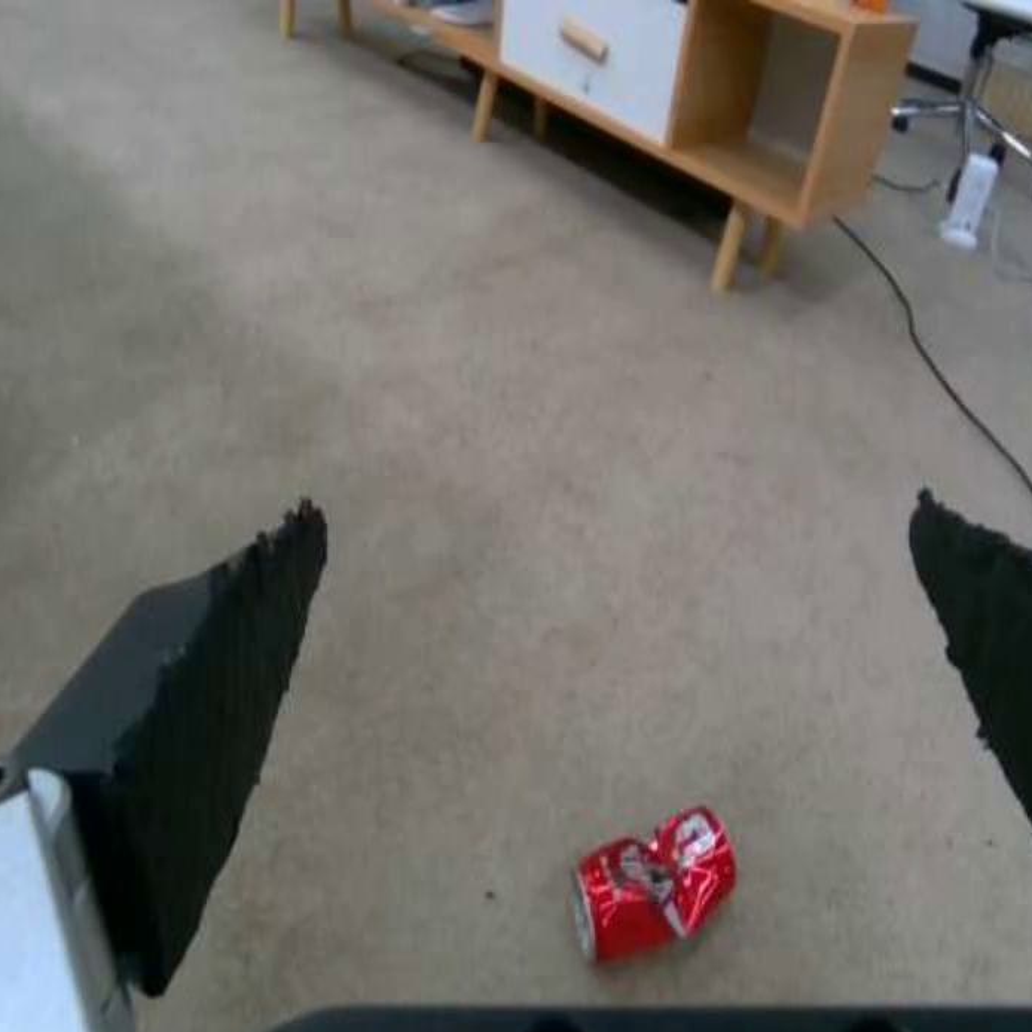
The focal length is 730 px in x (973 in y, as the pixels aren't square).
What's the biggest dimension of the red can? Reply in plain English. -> The span of the red can along its longest direction is 127 mm.
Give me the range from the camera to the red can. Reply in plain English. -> The range from the camera to the red can is 530 mm.
